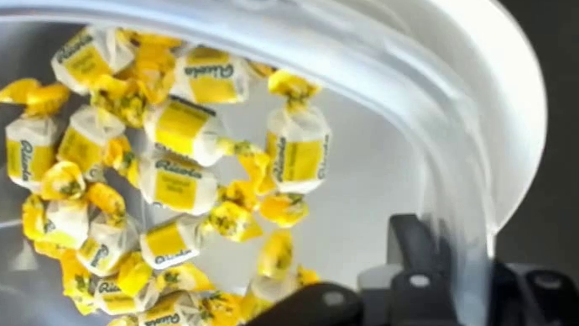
* **the spot at pixel column 397, row 106 z distance from camera (centimeters):** 13.7
* **true distance the spot at pixel column 495, row 52 to the spot at pixel column 29, row 286 (centimeters):** 18.7
* **Euclidean distance the spot at pixel column 92, row 325 to the spot at pixel column 569, row 76 (centimeters):** 26.1
* **distance between the spot at pixel column 294, row 139 and the spot at pixel column 397, row 106 (centimeters):** 5.2
* **range to the spot at pixel column 203, row 80 (centimeters):** 17.6
